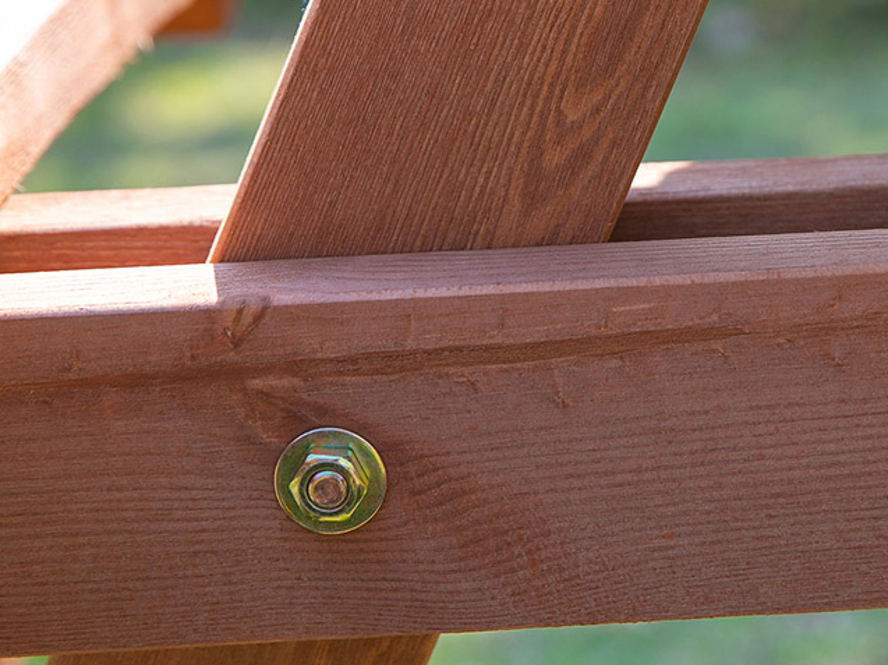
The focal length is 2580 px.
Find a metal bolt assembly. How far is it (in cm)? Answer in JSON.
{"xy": [329, 481], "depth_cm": 51.0}
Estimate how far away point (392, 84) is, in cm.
52.1
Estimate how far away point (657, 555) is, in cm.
51.9
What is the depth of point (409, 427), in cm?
51.2
